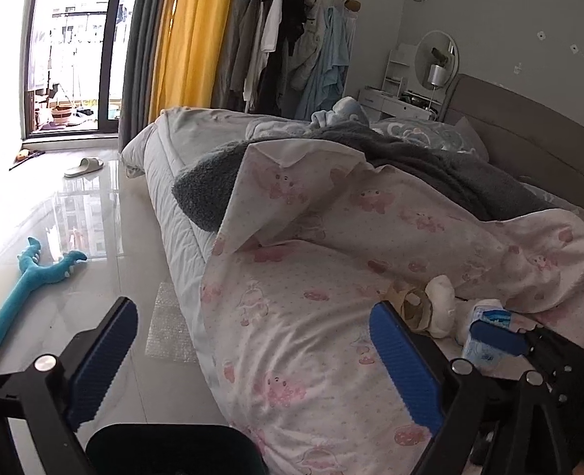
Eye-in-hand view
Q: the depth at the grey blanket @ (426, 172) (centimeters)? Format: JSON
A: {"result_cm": 52.7}
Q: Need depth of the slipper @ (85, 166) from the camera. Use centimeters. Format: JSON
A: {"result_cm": 135.7}
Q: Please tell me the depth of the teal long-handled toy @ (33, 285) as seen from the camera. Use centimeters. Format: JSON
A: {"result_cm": 65.6}
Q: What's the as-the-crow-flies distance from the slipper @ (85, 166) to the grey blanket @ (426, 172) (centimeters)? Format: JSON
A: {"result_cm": 164.4}
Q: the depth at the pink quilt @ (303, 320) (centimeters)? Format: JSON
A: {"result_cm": 32.6}
